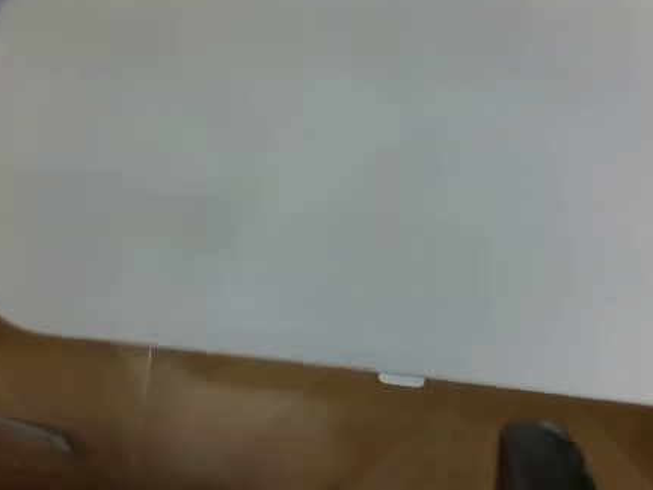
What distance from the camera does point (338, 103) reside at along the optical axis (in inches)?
17.61

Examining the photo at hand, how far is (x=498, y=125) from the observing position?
454 millimetres

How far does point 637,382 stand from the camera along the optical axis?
445 mm

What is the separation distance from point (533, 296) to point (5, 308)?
248 mm

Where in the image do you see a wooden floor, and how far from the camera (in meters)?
[122,406], 1.202 meters

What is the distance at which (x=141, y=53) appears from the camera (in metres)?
0.441

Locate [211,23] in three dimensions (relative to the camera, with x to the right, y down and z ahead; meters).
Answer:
(-0.056, -0.109, 0.446)

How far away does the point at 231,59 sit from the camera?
1.459 ft

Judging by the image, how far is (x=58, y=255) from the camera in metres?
0.425

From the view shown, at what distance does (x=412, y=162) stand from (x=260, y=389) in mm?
819

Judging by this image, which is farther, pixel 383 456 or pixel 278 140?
pixel 383 456

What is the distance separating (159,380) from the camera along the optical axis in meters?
1.210

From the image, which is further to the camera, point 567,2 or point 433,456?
point 433,456

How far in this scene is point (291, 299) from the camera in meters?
0.433

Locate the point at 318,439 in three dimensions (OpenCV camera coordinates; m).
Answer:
(-0.010, 0.259, 1.224)

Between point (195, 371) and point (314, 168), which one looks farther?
point (195, 371)

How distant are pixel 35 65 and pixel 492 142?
0.224 metres

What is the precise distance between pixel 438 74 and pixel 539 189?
2.95 inches
